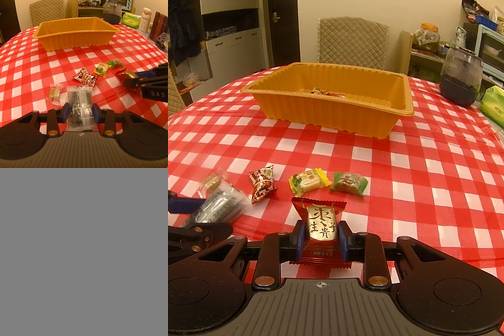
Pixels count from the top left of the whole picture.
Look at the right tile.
Range to the red jujube candy at (320,227), in mm?
Answer:
Around 130 millimetres.
Along the viewing direction, how far away is the spot at pixel (299,276), in mm?
Answer:
The camera is 146 millimetres from the spot at pixel (299,276).
I need to know which is nearer the camera, the spot at pixel (409,55) or the spot at pixel (219,189).
Answer:
Going with the spot at pixel (219,189).
Seen from the camera, which is farther off, the spot at pixel (349,153) or the spot at pixel (410,182)?
Answer:
The spot at pixel (349,153) is further.
Tell me the distance from the viewpoint to the spot at pixel (220,172). I need it in mm.
Answer:
About 233 millimetres from the camera.
Tell me how far it is between the spot at pixel (299,276) and the red jujube candy at (320,227). I need it in mm.
Answer:
Best guess: 58 millimetres.
How far does the spot at pixel (220,172) sit from the spot at pixel (349,153), in mm?
Answer:
Around 183 millimetres, point to point.
Quick one: depth of the spot at pixel (451,212), in mm?
Answer:
I'd estimate 202 millimetres.
